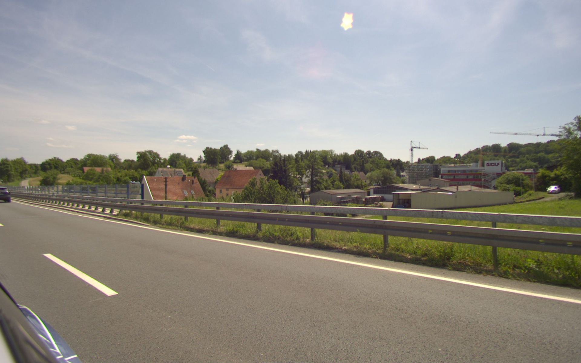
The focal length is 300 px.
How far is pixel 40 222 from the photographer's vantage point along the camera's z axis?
45.0 feet

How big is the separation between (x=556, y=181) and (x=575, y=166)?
1256 centimetres

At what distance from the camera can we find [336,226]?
7.15m

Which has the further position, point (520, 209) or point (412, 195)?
point (412, 195)

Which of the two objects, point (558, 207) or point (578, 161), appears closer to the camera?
point (558, 207)

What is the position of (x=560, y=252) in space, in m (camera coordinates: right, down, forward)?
(4.12, 1.05, 4.53)

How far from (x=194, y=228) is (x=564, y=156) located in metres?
73.6

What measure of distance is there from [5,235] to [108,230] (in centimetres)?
289

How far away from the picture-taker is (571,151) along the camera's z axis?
56810 mm

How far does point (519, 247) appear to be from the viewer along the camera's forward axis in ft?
16.1

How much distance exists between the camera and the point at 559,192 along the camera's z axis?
6307cm

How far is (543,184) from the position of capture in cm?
6989

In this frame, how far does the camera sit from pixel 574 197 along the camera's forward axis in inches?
2069

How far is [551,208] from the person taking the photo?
47.5 m

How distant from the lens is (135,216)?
14200 millimetres

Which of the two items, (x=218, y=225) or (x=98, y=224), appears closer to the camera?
(x=218, y=225)

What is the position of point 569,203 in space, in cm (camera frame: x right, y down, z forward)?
(4628, 361, 4922)

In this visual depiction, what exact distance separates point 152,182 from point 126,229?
6612cm

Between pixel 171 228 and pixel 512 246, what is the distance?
9.98m

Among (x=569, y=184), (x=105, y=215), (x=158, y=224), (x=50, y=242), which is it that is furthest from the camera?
(x=569, y=184)

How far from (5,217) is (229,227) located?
45.2ft

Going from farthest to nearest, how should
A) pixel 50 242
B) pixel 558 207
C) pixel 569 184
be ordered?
pixel 569 184
pixel 558 207
pixel 50 242

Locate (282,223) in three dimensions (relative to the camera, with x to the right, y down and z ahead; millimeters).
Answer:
(-100, 1143, 8197)
